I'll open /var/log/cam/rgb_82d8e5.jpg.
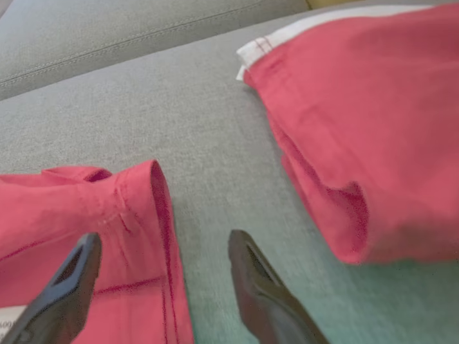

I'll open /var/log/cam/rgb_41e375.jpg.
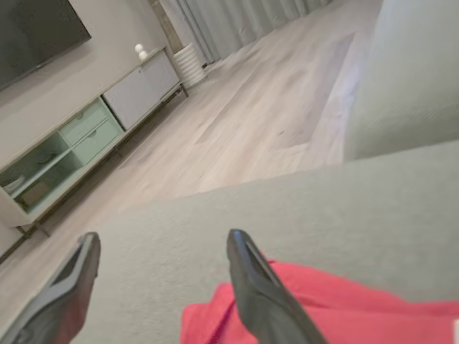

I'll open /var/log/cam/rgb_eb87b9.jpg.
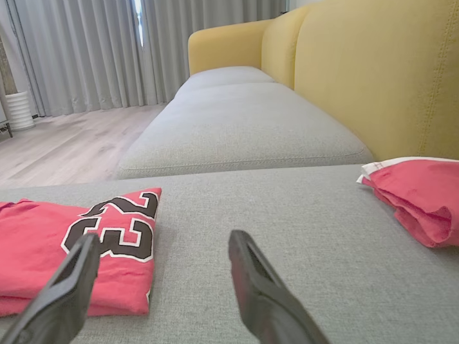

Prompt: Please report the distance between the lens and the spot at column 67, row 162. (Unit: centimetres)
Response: 186.7

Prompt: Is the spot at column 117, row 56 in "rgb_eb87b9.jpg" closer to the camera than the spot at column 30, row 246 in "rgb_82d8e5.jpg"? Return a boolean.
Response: false

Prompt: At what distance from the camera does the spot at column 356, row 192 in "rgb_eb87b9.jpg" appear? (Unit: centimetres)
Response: 40.0

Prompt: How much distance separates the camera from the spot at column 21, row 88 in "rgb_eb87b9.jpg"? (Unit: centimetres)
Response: 345.4

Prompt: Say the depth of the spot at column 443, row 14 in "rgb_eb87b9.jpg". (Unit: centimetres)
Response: 58.3

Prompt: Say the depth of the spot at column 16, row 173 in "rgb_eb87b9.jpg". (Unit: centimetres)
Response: 173.9

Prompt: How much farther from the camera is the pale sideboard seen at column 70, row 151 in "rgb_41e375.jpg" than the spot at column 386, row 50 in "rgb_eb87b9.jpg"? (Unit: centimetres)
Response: 121.5

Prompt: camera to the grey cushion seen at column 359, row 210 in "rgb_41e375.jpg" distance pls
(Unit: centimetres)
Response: 27.3

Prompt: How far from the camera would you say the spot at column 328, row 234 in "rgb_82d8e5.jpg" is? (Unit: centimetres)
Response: 12.3

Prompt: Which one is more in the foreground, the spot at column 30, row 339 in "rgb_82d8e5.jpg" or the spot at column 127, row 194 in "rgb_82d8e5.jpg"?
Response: spot at column 30, row 339 in "rgb_82d8e5.jpg"

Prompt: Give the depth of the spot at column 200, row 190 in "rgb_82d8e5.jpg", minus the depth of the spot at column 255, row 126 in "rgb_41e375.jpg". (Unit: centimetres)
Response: -147.0

